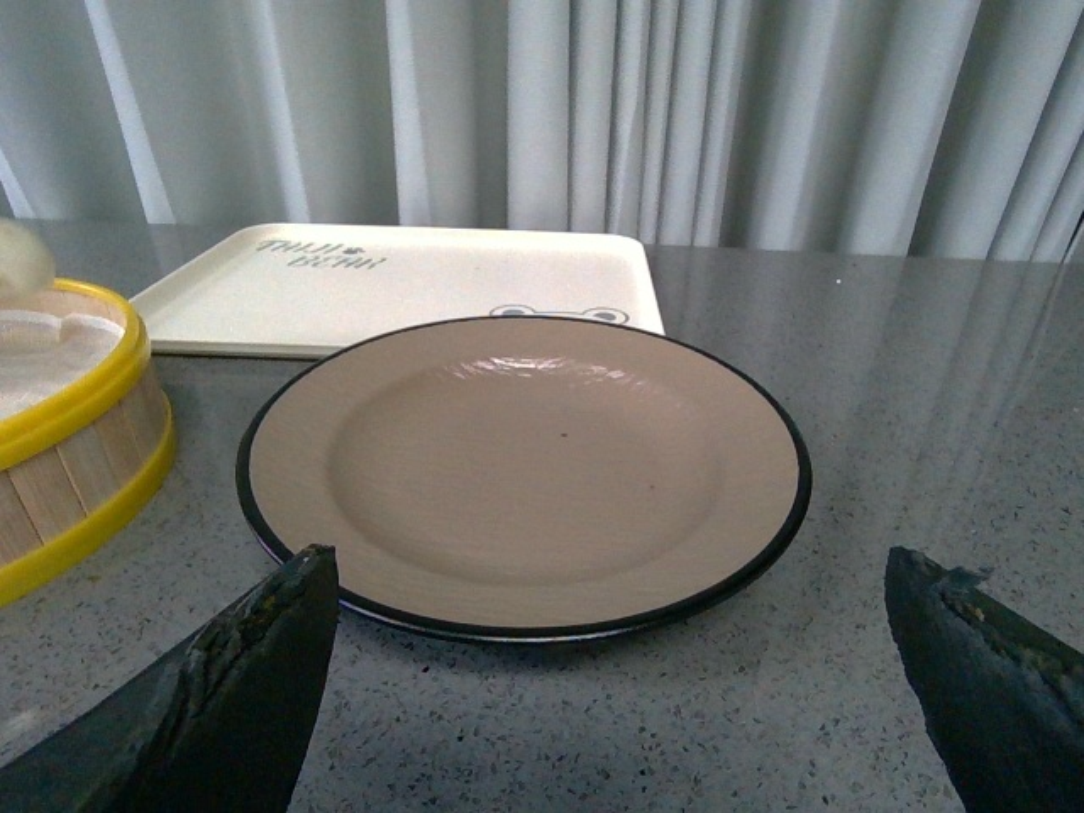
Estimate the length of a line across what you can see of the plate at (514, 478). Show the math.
Actual size ≈ 20.6 cm
Edges: (237, 479), (810, 479)
Size in pixels = 810 - 237 = 573 px
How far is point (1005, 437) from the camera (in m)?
0.37
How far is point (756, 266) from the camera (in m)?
0.63
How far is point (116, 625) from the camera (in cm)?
24.2
